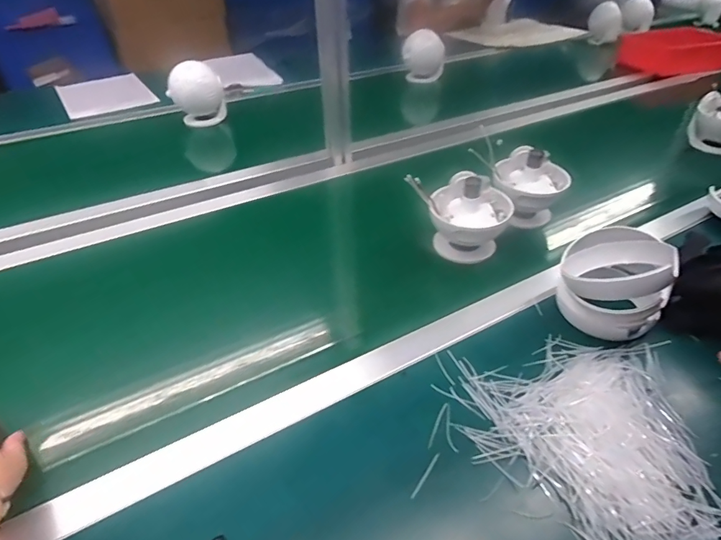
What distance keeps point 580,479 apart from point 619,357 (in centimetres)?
17.1

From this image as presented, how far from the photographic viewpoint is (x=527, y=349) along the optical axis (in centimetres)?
51.3

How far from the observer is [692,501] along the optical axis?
37.8 centimetres

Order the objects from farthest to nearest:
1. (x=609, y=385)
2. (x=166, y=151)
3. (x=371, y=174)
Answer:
(x=166, y=151)
(x=371, y=174)
(x=609, y=385)

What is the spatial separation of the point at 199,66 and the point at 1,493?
0.880 meters

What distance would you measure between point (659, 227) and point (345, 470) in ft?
2.126

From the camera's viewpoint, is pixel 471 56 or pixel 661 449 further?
pixel 471 56

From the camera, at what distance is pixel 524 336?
53.0 centimetres

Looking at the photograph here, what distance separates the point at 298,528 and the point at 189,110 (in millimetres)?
933

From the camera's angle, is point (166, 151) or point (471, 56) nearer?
point (166, 151)

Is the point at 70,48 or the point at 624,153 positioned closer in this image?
the point at 624,153

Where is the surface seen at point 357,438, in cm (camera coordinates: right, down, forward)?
(-0.2, 16.6, 43.0)

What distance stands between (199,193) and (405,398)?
650 millimetres

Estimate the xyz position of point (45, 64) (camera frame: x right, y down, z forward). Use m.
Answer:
(-1.518, -0.994, 2.146)

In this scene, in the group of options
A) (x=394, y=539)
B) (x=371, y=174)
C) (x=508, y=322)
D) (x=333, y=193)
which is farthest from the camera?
(x=333, y=193)

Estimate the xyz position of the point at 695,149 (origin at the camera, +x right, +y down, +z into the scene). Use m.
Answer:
(0.728, -0.263, 0.933)

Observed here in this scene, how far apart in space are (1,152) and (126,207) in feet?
1.438

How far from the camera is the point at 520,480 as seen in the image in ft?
1.306

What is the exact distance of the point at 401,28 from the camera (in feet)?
6.358

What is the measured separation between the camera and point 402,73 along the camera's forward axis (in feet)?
4.135

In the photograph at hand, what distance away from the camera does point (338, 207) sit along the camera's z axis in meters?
1.015

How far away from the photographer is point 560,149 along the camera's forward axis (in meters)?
1.234

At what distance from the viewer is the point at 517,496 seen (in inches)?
15.32
